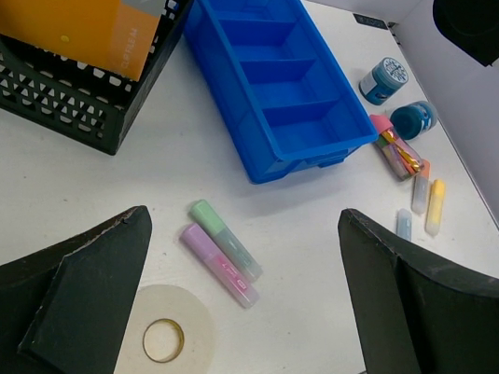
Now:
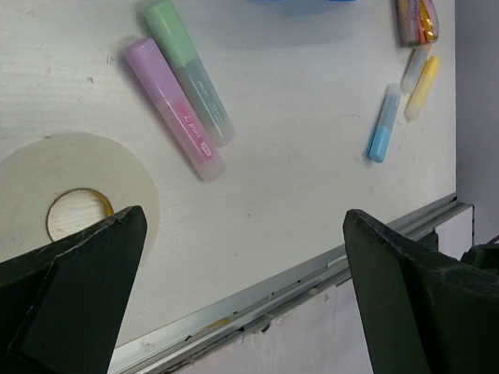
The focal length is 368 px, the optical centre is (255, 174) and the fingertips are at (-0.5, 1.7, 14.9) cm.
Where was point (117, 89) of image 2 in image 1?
[181, 256]
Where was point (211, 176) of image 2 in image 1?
[249, 303]
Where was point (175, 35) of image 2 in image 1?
[210, 218]
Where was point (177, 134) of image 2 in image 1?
[220, 277]
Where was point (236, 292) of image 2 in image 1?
out of view
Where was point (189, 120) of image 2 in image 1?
[226, 266]
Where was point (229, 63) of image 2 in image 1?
[251, 227]
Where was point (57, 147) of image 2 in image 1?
[147, 295]
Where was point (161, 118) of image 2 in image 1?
[209, 269]
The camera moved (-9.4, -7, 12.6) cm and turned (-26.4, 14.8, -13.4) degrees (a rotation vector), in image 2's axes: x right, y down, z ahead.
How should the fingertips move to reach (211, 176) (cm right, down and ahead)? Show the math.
Same point in image 1: (249, 303)
Lens distortion: small
Without the rotation = (249, 303) rotated by (26.4, -14.8, 13.4) degrees = (143, 114)
Shift in x = 143 - 211 = -68 px
Pixels from centre = 143 - 255 = -112 px
Depth = (focal length * move right - pixels from centre * move ahead) / shift = (368 * (-9.4) - (-112) * 12.6) / (-68) = (-3459.2 - (-1411.2)) / (-68) = -2048 / (-68) = 30.1 cm
Right of the camera = (x - centre x) * depth / focal length = (211 - 255) * 30.1 / 368 = -3.6 cm
Down from the camera = (y - centre y) * depth / focal length = (176 - 174) * 30.1 / 368 = 0.2 cm
Offset = (right, down, depth) - fingertips = (-3.6, 0.2, 30.1) - (-0.5, 1.7, 14.9) = (-3.1, -1.5, 15.2) cm
Would the fingertips close on that exact spot? no
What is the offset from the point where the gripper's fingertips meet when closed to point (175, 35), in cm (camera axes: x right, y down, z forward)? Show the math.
Same point in image 1: (210, 218)
Lens distortion: small
Without the rotation = (210, 218) rotated by (26.4, -14.8, 13.4) degrees = (112, 14)
Shift in x = 112 - 175 = -63 px
Pixels from centre = 112 - 255 = -143 px
Depth = (focal length * move right - pixels from centre * move ahead) / shift = (368 * (-9.4) - (-143) * 12.6) / (-63) = (-3459.2 - (-1801.8)) / (-63) = -1657.4 / (-63) = 26.3 cm
Right of the camera = (x - centre x) * depth / focal length = (175 - 255) * 26.3 / 368 = -5.7 cm
Down from the camera = (y - centre y) * depth / focal length = (35 - 174) * 26.3 / 368 = -9.9 cm
Offset = (right, down, depth) - fingertips = (-5.7, -9.9, 26.3) - (-0.5, 1.7, 14.9) = (-5.2, -11.6, 11.4) cm
Would the fingertips close on that exact spot? no
